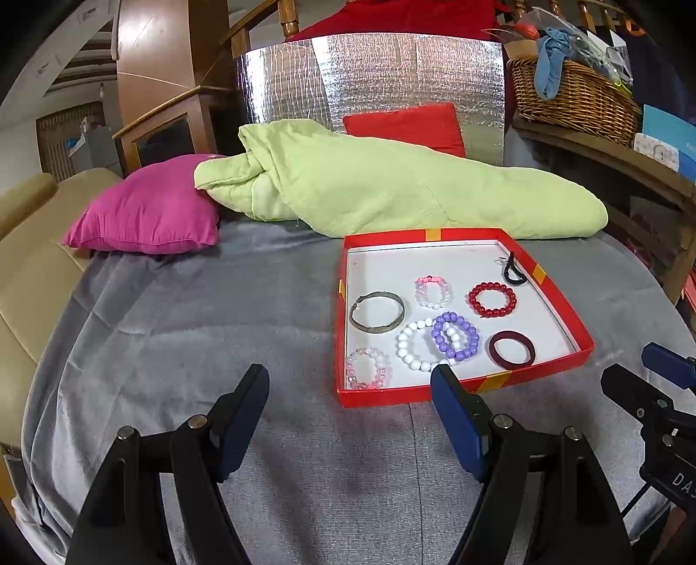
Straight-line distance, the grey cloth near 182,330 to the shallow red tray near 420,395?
316 millimeters
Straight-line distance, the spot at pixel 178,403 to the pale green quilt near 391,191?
431 millimeters
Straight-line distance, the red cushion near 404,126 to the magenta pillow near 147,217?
831 millimeters
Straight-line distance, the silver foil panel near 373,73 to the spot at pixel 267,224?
744 millimeters
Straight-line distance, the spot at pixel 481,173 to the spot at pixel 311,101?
734 millimeters
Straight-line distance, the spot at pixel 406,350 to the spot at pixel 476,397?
168 millimeters
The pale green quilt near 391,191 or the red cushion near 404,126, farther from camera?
the red cushion
